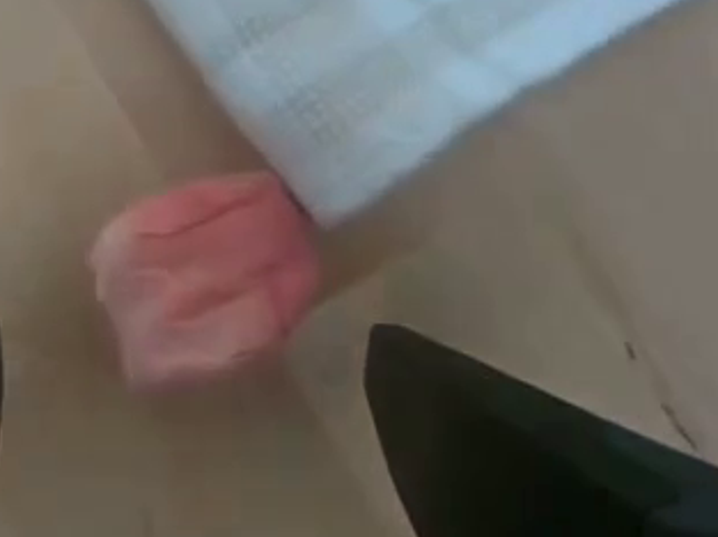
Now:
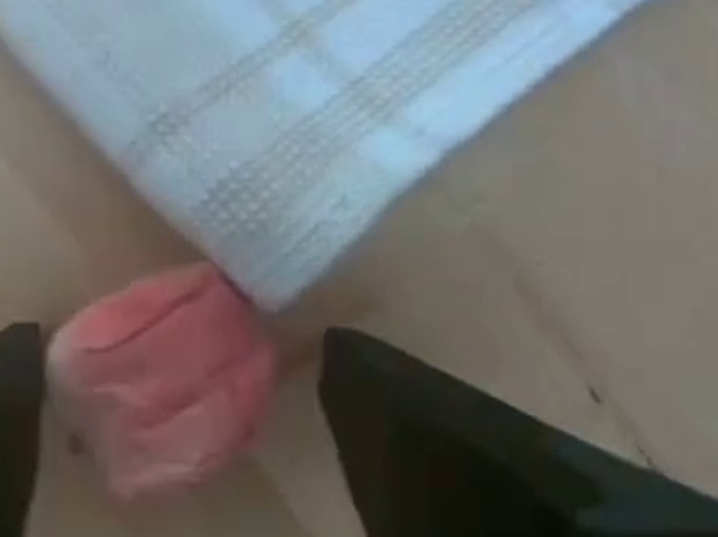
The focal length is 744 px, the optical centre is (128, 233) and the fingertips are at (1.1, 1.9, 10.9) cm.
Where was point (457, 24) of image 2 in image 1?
out of view
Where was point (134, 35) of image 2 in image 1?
out of view
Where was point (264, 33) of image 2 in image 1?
out of view
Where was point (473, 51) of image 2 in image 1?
out of view
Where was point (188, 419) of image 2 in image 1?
[225, 313]
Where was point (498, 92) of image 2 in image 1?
[584, 34]
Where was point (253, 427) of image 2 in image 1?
[287, 330]
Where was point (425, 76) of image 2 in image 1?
[513, 11]
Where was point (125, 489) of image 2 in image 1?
[164, 370]
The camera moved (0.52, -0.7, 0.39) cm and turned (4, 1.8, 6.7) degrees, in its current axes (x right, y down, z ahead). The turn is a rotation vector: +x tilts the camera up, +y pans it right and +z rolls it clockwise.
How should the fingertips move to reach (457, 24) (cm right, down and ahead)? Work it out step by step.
Same point in image 1: out of view, so can't triangulate
Depth ≈ 9.2 cm
Right of the camera = (x - centre x) · depth / focal length = (457 - 128) · 9.2 / 744 = 4.1 cm
Down from the camera = (y - centre y) · depth / focal length = (24 - 233) · 9.2 / 744 = -2.6 cm
Offset = (right, down, depth) - fingertips = (4.1, -2.6, 9.2) - (1.1, 1.9, 10.9) = (3.0, -4.5, -1.7) cm
Between the fingers? no
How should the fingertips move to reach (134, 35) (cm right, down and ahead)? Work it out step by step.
Same point in image 1: out of view, so can't triangulate
Depth ≈ 9.1 cm
Right of the camera = (x - centre x) · depth / focal length = (134 - 128) · 9.1 / 744 = 0.1 cm
Down from the camera = (y - centre y) · depth / focal length = (35 - 233) · 9.1 / 744 = -2.4 cm
Offset = (right, down, depth) - fingertips = (0.1, -2.4, 9.1) - (1.1, 1.9, 10.9) = (-1.0, -4.3, -1.8) cm
Between the fingers? no
